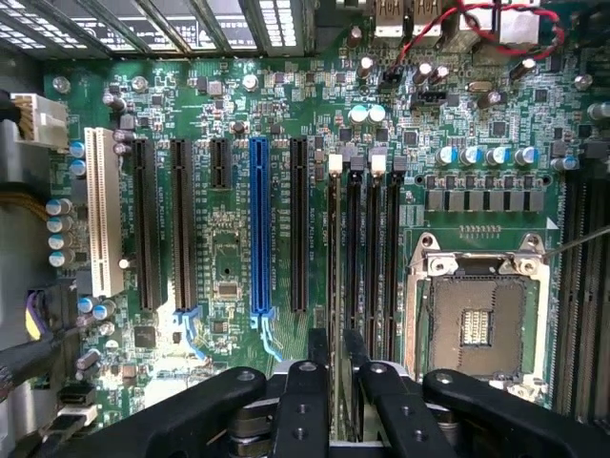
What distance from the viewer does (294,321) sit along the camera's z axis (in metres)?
0.20

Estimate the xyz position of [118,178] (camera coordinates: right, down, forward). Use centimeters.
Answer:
(-9.7, -2.9, 19.5)

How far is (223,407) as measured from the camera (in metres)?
0.09

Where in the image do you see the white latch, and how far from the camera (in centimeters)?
(335, 162), 18.0 centimeters

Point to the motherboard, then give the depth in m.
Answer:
(229, 114), 0.194 m

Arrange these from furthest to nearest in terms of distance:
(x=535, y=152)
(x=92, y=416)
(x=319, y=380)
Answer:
(x=92, y=416)
(x=535, y=152)
(x=319, y=380)

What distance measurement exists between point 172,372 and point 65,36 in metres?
0.17

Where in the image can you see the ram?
[334,258]

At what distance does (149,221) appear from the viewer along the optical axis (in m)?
0.19

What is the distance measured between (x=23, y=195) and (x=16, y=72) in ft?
0.20

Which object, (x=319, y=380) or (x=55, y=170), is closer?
(x=319, y=380)

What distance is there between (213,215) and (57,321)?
0.311 ft

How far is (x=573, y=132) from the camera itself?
0.19m

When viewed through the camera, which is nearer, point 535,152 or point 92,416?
point 535,152

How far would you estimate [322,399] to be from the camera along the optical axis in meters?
0.09

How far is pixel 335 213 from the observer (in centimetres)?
19.6

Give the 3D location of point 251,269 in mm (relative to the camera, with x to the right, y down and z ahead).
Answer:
(-28, 19, 198)

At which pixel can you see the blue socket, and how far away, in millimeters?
[258,229], 196 millimeters

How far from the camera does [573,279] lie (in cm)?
19.8

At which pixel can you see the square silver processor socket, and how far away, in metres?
[477,320], 0.201 metres

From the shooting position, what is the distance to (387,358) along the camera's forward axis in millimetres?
202
